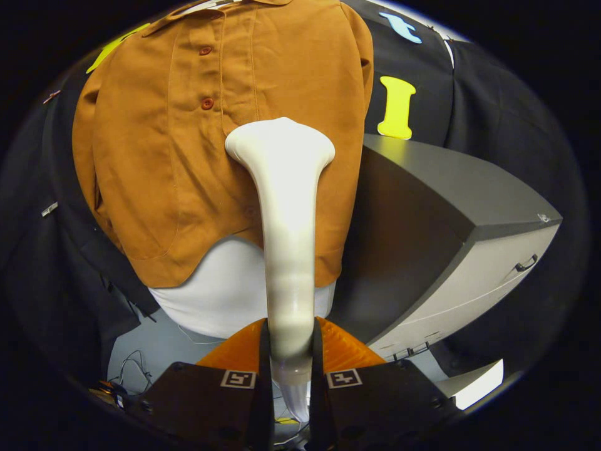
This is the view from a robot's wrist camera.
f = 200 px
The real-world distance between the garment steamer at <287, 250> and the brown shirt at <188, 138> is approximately 7.4 inches.
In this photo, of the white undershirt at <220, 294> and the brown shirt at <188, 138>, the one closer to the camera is the brown shirt.
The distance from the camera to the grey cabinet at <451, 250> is 4.4 inches.
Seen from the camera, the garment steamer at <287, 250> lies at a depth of 4.8 inches.
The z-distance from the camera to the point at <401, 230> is 6.9 inches.
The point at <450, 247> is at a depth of 4.4 inches.
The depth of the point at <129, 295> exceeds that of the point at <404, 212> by 23.3 inches.
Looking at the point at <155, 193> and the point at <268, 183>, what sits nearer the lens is the point at <268, 183>.
